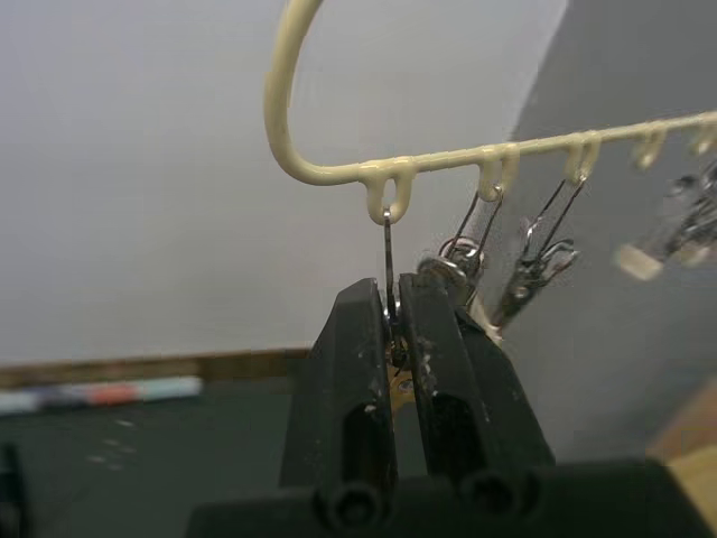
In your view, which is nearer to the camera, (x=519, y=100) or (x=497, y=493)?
(x=497, y=493)

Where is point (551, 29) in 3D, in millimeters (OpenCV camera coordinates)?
(354, -445, 839)

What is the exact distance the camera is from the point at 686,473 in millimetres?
422

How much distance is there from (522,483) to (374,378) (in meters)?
0.03

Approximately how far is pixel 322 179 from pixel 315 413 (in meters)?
0.06

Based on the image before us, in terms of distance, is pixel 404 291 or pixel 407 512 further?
pixel 404 291

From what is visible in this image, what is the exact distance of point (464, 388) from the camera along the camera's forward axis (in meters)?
0.07

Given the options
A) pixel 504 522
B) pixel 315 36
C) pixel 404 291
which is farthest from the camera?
pixel 315 36

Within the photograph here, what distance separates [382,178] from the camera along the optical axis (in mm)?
114

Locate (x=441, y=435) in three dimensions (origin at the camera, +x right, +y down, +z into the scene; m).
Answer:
(0.011, 0.025, 0.064)

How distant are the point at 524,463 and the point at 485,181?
10.5 cm

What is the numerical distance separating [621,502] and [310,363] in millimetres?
48

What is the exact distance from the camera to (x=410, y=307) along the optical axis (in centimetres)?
8.5

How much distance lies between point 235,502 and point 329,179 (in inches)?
3.07

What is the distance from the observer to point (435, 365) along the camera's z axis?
70 millimetres

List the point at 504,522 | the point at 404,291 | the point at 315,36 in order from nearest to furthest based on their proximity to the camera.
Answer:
the point at 504,522, the point at 404,291, the point at 315,36

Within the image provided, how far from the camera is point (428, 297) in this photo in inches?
3.47

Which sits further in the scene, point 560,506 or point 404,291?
point 404,291

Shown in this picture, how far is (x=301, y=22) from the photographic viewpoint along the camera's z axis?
8.9cm

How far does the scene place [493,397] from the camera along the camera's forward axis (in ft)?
0.22

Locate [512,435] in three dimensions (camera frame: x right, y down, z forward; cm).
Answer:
(2.1, 2.4, 6.2)

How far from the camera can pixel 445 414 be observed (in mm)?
65
